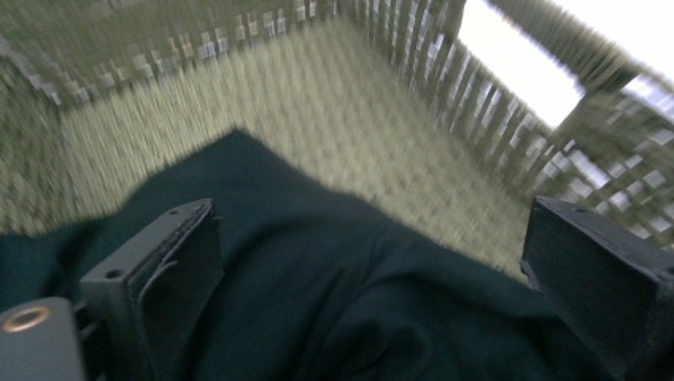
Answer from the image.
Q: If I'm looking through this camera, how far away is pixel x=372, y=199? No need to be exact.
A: 22 cm
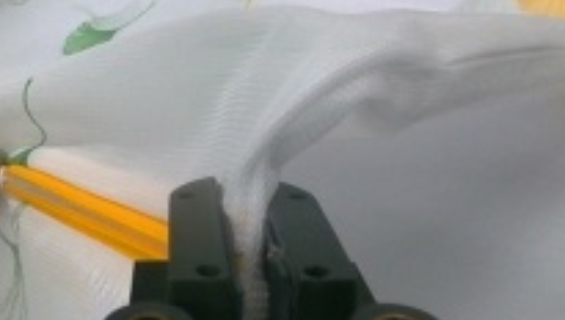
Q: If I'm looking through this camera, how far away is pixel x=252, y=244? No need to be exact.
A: 10 cm
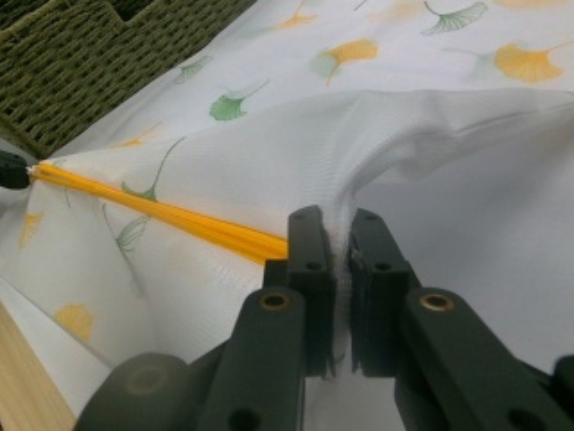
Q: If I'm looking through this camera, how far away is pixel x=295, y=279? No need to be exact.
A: 8 cm
